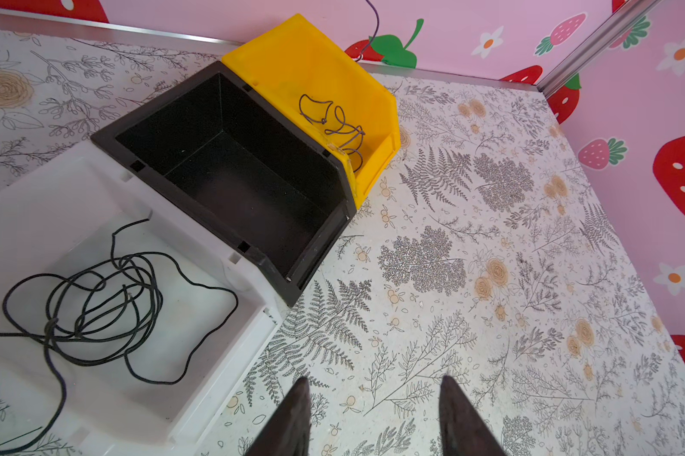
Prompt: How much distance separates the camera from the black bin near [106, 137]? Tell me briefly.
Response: I'd estimate 20.3cm.

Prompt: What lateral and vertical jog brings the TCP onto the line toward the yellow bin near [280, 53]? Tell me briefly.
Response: Shift it 10.1cm to the left and 10.4cm up.

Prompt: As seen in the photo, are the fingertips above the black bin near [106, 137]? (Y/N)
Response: N.

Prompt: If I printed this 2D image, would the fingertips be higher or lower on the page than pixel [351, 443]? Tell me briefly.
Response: The fingertips are higher in the 2D image.

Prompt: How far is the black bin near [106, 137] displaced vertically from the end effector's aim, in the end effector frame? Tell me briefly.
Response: Offset is 4.9cm up.

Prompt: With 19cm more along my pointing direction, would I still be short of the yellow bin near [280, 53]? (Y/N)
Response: Y

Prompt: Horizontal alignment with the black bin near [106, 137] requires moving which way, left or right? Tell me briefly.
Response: For the black bin near [106, 137], it's left.

